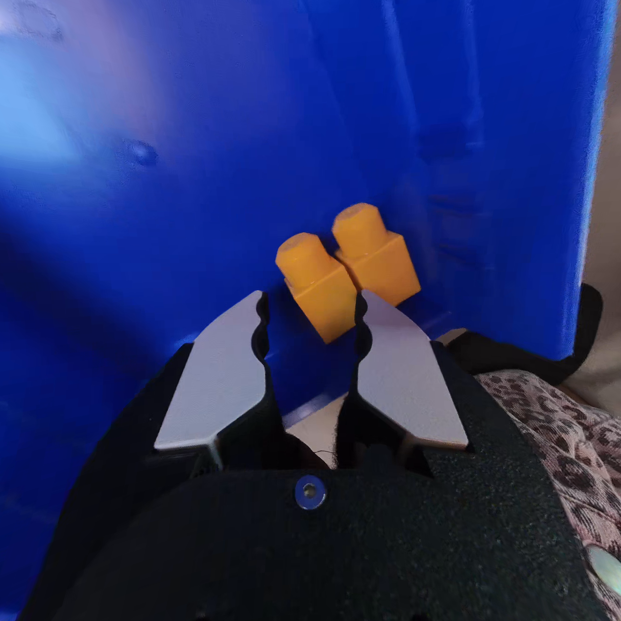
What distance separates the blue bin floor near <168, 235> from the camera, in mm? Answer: Depth: 134 millimetres.
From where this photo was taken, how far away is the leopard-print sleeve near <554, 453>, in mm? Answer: That's 188 millimetres.
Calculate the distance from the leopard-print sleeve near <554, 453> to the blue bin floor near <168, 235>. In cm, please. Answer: I'd say 29.2 centimetres.
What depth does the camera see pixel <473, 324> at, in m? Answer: 0.136 metres from the camera.
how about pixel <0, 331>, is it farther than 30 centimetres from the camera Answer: No
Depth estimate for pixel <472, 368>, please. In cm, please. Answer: 23.5 centimetres from the camera.
